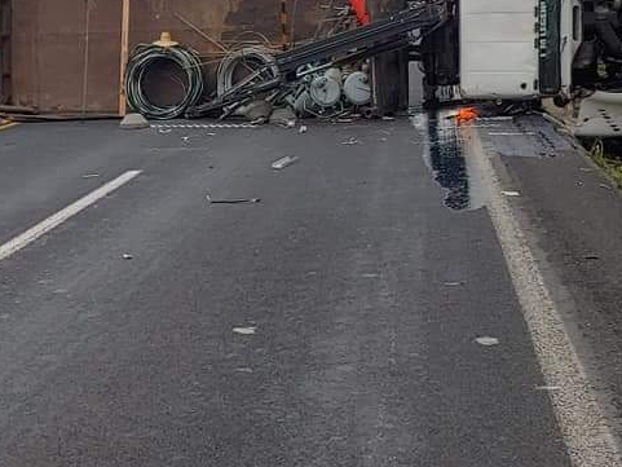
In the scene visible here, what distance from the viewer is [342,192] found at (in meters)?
12.7

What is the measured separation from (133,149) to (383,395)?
11227mm

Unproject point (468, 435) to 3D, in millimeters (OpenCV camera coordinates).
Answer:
(613, 787, 5524)

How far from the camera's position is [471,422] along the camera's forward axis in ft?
18.7

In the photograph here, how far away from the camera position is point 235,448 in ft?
17.6

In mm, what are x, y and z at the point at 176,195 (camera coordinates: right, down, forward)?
(-1230, -341, 12590)

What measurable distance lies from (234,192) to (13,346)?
5.94 metres

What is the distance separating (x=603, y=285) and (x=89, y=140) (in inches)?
435

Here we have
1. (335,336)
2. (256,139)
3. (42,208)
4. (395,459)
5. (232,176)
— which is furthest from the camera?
(256,139)

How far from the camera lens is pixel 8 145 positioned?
17813mm

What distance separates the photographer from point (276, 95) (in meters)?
20.2

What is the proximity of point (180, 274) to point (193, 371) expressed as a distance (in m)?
2.44

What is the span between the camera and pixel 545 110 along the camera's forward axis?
2154 cm

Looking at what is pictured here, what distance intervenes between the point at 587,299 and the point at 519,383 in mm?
1857

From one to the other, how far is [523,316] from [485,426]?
6.51 feet

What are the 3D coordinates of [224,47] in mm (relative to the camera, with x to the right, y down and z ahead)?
(-1322, -2853, 21010)

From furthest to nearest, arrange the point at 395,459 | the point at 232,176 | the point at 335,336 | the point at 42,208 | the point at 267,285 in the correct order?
the point at 232,176 > the point at 42,208 > the point at 267,285 > the point at 335,336 > the point at 395,459

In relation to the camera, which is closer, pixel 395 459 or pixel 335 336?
pixel 395 459

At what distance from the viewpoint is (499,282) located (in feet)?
27.7

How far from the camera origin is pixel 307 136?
1811 cm

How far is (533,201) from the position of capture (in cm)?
1180

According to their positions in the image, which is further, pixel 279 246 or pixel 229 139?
pixel 229 139
